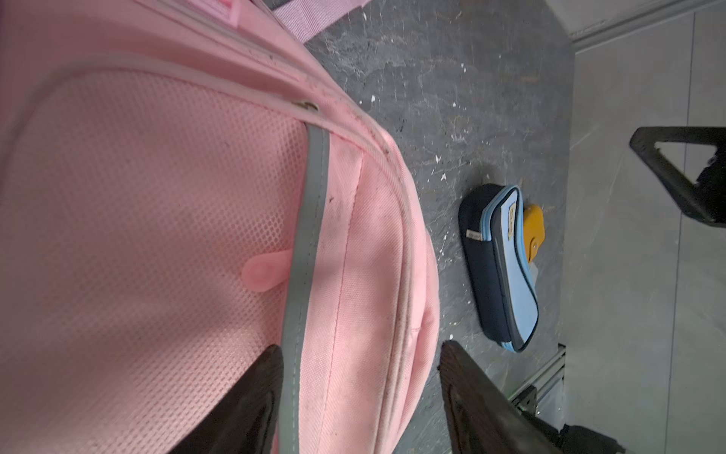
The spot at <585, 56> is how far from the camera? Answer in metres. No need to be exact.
0.64m
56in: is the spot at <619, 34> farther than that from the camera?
no
